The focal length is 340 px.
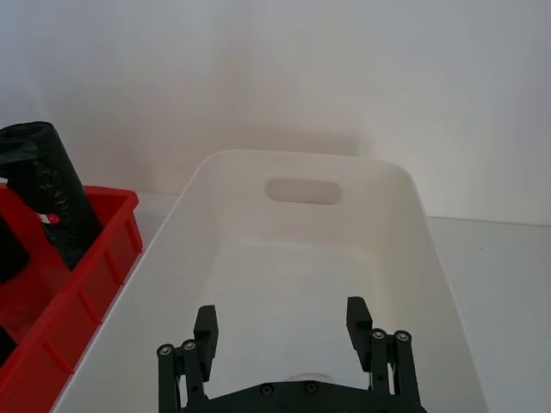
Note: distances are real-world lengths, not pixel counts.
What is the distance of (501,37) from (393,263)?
0.738ft

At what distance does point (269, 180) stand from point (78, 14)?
0.263 metres

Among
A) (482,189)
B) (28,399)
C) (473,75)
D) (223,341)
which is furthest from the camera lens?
(482,189)

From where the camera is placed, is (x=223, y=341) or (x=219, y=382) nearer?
(x=219, y=382)

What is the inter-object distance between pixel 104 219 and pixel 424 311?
0.329 m

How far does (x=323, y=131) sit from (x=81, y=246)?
0.909 feet

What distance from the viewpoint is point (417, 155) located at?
38.6 cm

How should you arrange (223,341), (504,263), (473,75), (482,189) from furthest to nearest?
1. (482,189)
2. (504,263)
3. (473,75)
4. (223,341)

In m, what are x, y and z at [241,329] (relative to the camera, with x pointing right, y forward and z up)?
(-0.030, 0.305, -0.111)

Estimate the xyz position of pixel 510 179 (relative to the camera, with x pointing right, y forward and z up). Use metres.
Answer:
(0.270, 0.384, 0.031)

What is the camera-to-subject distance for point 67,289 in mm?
262

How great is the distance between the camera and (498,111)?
34.0 centimetres

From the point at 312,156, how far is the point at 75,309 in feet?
0.814

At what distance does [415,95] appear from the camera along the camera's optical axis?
34.4 centimetres

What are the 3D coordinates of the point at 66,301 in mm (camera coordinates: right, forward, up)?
(-158, 256, -72)

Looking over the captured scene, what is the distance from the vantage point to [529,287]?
1.130ft

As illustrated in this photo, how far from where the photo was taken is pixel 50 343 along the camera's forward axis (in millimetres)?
245

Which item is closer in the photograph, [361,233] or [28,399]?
[28,399]

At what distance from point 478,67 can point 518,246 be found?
0.211m

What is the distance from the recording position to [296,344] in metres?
0.294

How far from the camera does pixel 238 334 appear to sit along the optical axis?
30.2cm

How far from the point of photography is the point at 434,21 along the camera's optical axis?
30.1 cm

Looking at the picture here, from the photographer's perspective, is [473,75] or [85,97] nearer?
[473,75]
